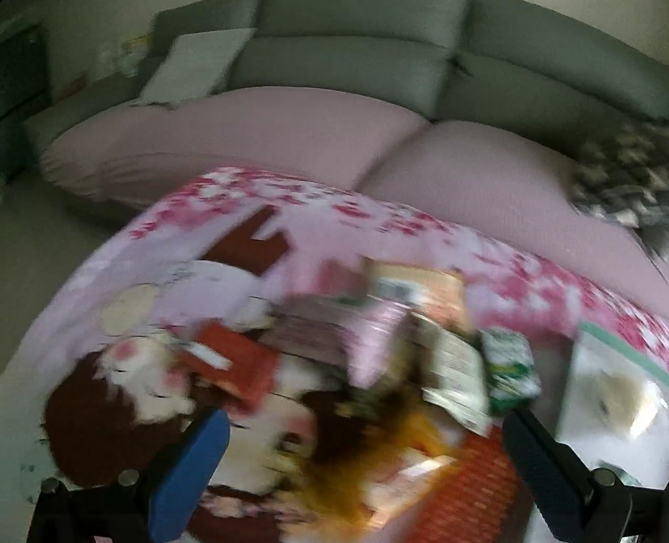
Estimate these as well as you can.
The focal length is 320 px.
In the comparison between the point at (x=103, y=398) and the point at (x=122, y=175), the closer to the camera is the point at (x=103, y=398).
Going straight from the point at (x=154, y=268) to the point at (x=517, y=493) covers 373 mm.
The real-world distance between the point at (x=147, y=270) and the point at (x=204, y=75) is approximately 1013 mm.
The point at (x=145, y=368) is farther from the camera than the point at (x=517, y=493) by 71 mm.
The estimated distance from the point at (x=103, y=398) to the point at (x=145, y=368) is 48 mm.
